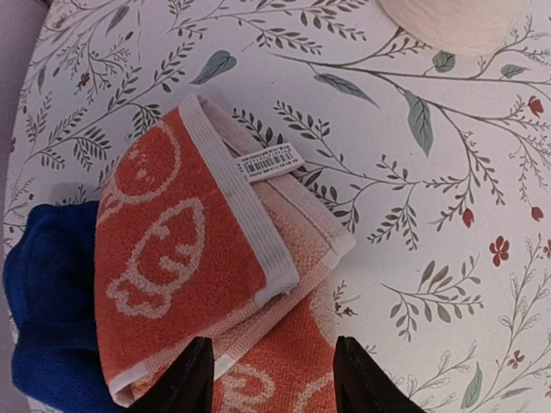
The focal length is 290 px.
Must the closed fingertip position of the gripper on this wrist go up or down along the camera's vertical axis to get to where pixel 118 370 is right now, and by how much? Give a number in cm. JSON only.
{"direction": "down", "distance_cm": 2.2}

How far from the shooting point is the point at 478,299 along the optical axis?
0.14 metres

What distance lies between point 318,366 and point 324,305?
27 mm

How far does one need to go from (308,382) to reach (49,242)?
15.9 centimetres

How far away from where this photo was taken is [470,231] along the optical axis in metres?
0.14

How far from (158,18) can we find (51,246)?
0.18 meters

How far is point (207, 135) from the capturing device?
5.78 inches

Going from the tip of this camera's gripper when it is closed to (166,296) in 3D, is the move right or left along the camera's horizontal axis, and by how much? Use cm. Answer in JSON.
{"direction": "left", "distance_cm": 4.9}

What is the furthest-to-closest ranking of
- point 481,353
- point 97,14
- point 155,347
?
point 97,14
point 481,353
point 155,347

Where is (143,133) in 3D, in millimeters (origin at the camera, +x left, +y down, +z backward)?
(76, -40, -159)

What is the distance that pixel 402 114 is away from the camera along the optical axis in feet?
0.50

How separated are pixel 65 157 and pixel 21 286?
10.6 centimetres

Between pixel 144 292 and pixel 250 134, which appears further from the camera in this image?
pixel 250 134

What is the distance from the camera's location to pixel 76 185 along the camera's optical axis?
0.18m

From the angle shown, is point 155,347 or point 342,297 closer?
point 155,347

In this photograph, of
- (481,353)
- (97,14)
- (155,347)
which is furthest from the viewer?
(97,14)

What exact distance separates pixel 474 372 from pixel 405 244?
101 millimetres

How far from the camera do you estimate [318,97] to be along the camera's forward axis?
160 millimetres

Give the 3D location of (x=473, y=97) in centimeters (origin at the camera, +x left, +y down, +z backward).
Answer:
(-12.6, -6.5, -14.6)

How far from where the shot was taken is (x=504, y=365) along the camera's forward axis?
0.13 meters

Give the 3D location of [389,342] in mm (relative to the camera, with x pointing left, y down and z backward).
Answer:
(-66, 79, -143)

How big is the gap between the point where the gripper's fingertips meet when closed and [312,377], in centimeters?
2.9

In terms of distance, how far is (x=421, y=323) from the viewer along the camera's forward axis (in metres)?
0.14

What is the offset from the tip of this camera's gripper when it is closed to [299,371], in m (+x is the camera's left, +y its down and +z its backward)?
(-0.011, 0.019, -0.015)

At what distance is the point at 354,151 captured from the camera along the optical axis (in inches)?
6.10

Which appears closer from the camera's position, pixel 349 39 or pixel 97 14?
pixel 349 39

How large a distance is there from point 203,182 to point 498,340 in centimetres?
19.9
